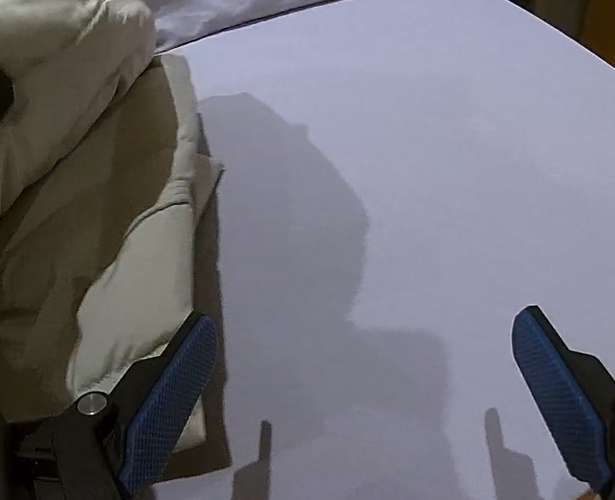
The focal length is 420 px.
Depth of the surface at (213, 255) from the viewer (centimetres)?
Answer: roughly 21.6cm
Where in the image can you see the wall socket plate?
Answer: No wall socket plate in view, so I can't say.
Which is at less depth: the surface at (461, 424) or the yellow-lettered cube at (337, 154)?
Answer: This image doesn't seem to have a yellow-lettered cube in it.
